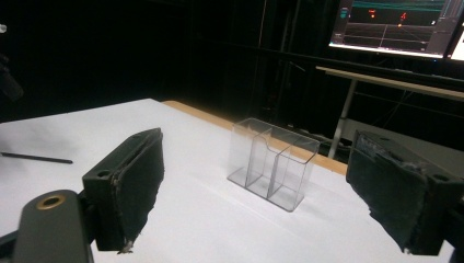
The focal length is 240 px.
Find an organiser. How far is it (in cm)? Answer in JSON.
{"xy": [274, 164], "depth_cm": 34.5}
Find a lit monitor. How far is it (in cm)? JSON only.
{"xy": [399, 27], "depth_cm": 133.6}
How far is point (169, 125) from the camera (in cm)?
60.3
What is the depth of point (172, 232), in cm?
29.7
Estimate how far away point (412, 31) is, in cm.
130.6
